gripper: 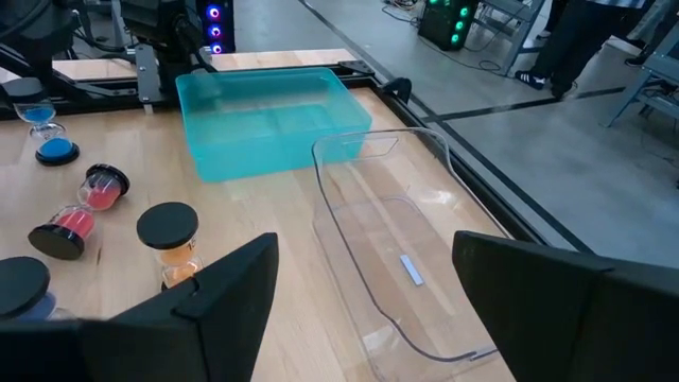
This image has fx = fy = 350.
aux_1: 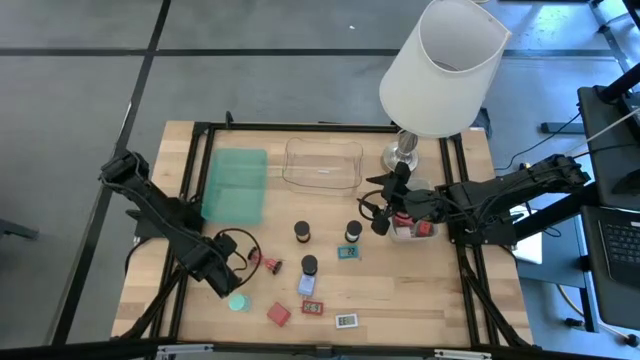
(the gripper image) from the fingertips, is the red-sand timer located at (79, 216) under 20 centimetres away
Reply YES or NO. NO.
